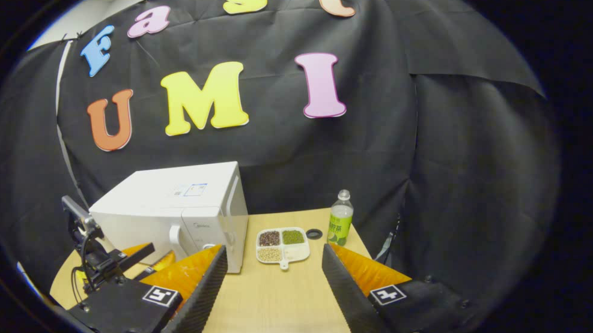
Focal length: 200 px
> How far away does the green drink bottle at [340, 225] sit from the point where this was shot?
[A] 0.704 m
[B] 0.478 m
B
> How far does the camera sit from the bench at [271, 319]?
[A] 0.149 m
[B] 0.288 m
B
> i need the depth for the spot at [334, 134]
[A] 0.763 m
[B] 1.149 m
A
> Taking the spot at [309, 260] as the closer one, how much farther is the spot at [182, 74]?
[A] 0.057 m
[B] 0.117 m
B
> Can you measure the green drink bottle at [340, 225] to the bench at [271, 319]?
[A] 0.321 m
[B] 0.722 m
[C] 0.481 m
A
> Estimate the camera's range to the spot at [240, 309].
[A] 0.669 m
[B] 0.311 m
B
